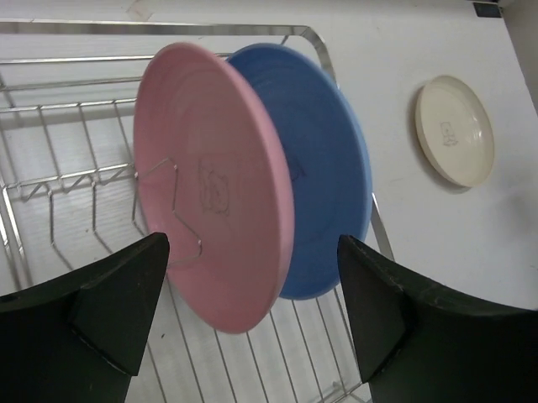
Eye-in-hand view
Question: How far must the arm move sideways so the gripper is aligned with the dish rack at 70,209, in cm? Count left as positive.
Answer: 17.0

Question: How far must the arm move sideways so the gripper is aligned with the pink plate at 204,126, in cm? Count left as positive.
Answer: 3.4

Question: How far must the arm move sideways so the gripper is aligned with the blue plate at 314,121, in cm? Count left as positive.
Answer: -3.9

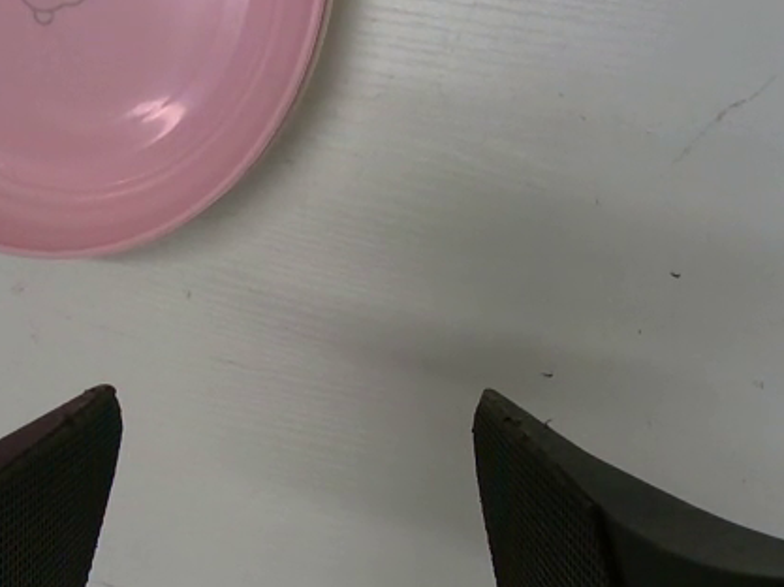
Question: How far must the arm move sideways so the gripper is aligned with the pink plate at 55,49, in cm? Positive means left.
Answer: 9.6

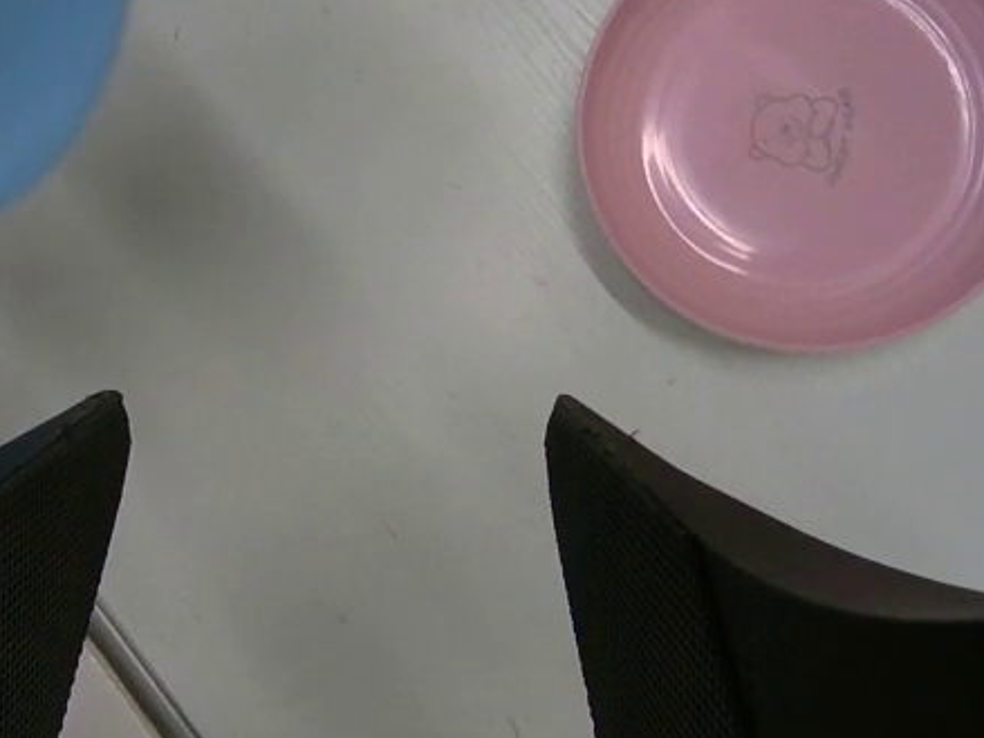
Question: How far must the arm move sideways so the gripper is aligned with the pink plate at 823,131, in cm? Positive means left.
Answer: -21.4

